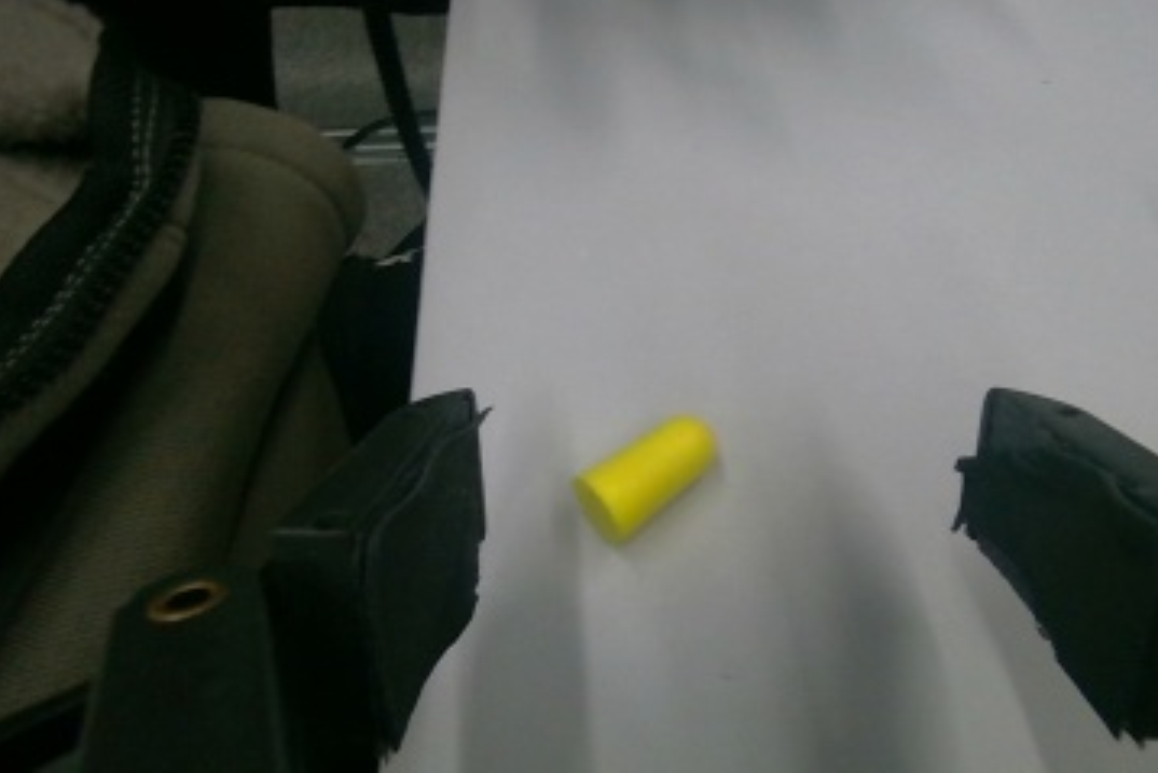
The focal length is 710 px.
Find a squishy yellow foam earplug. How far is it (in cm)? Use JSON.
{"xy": [638, 477], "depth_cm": 11.1}
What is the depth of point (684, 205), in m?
0.160
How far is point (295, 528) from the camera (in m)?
0.062
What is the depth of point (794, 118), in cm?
18.0
